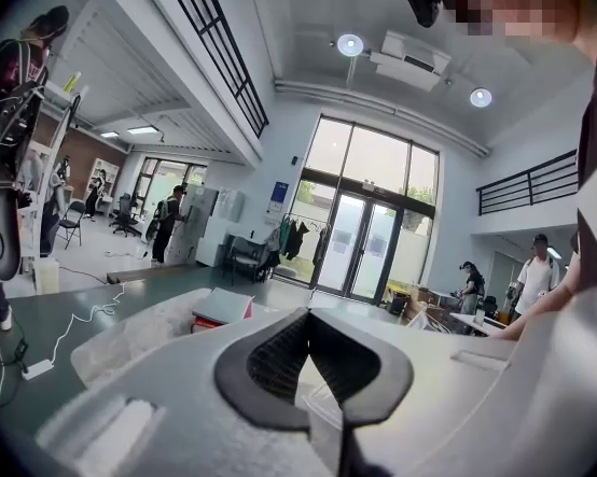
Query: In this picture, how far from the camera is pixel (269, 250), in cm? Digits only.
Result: 333.5
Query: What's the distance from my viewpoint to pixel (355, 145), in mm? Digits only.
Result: 3615
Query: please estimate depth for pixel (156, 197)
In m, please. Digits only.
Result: 4.101
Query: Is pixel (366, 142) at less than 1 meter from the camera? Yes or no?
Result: No.
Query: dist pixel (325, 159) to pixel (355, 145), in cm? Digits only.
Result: 88.0
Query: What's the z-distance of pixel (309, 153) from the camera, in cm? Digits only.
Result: 369.4
